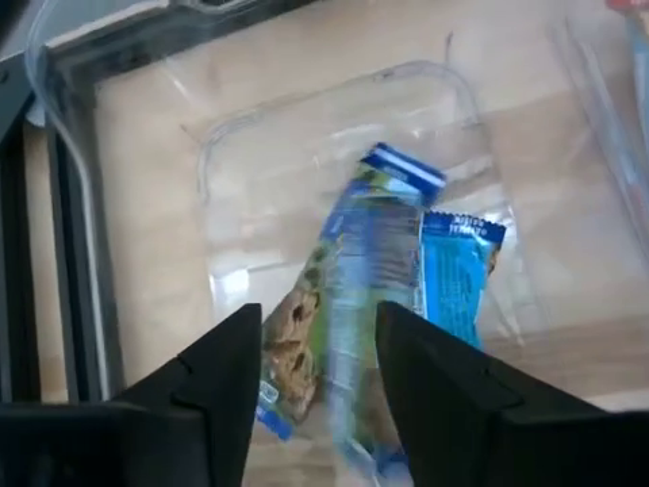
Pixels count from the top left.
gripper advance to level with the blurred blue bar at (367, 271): 78mm.
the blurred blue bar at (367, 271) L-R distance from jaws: Right 26mm.
